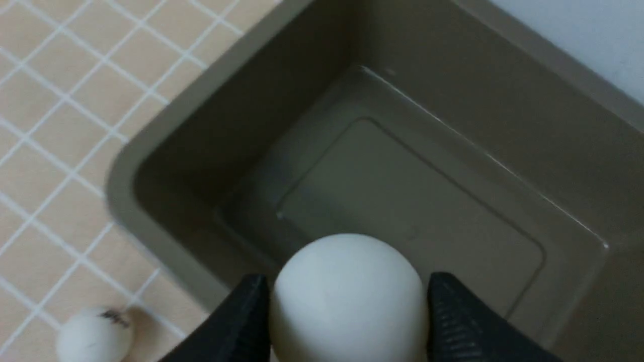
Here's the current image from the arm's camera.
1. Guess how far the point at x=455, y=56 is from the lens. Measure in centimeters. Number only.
30.5
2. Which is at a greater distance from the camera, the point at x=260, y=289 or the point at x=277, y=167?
point at x=277, y=167
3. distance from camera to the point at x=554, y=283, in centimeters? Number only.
31.8
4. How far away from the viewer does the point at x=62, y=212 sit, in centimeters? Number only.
31.6
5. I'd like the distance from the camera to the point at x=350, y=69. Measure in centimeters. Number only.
35.8
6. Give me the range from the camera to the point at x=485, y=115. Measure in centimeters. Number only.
32.4
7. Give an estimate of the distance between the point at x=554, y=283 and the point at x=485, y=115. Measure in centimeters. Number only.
12.6
